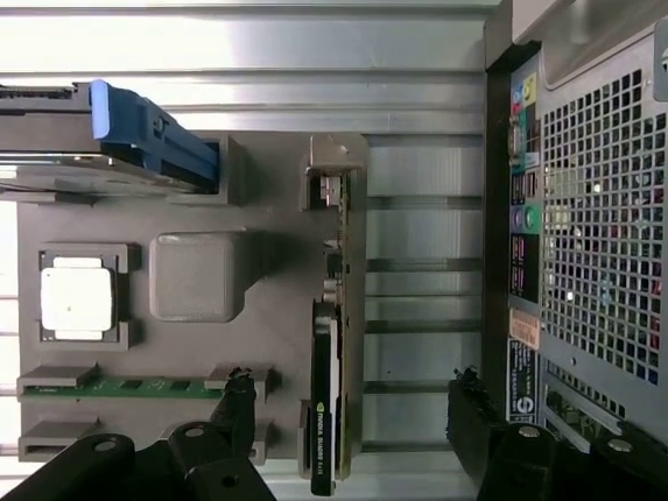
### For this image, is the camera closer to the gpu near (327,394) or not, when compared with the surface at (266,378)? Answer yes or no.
Yes.

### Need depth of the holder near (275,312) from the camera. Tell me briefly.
Looks like 28.9 centimetres.

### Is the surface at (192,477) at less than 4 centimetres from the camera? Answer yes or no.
No.

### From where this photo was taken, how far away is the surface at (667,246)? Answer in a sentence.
It's about 14.8 centimetres away.

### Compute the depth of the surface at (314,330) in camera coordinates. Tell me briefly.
21.7 centimetres or so.

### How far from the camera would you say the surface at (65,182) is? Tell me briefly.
Maybe 20.0 centimetres.

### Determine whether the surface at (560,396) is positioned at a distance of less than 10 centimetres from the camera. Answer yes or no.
No.

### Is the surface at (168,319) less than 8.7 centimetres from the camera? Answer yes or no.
No.

